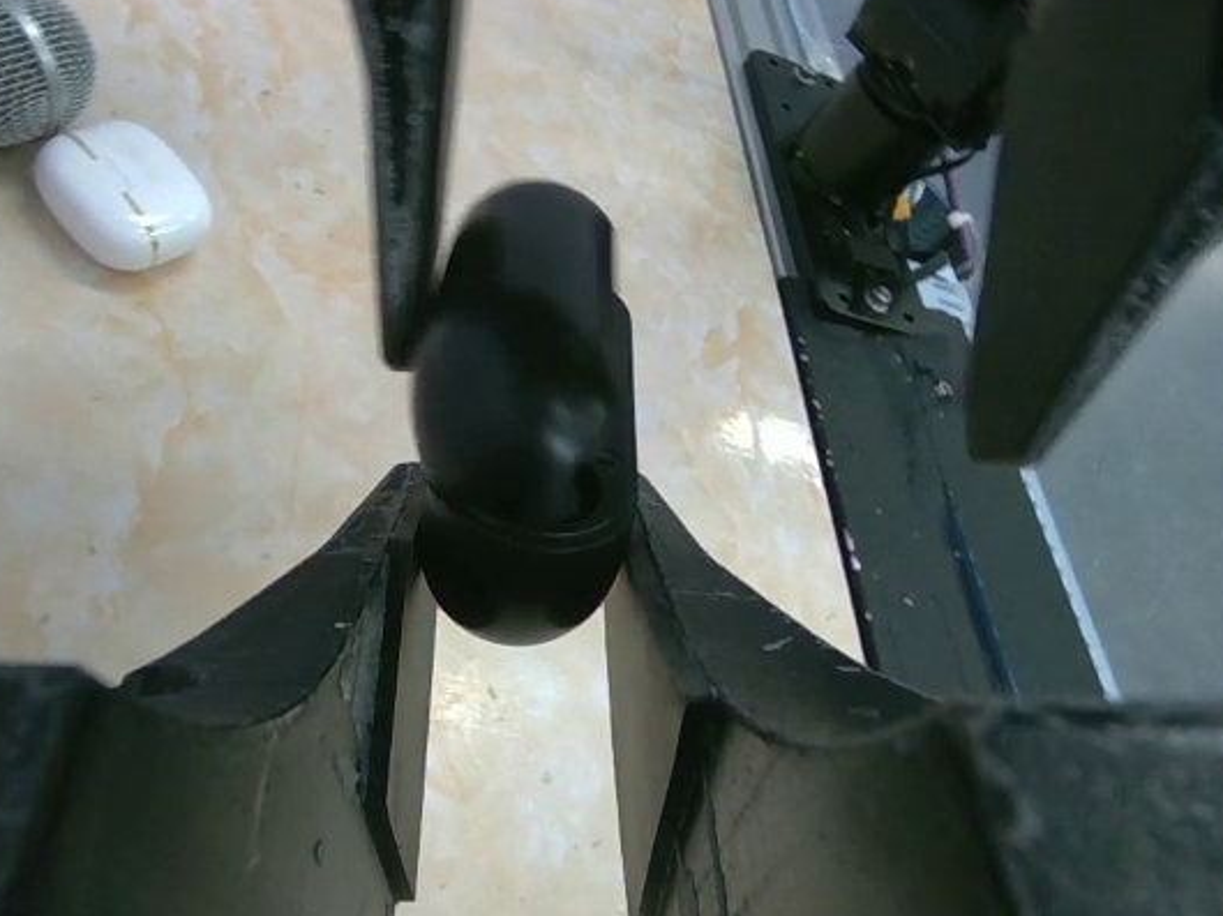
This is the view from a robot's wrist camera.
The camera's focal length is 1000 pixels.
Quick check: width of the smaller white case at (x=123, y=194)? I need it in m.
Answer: I'd put it at 0.053 metres.
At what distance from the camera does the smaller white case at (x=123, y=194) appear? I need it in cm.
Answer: It's about 31.1 centimetres away.
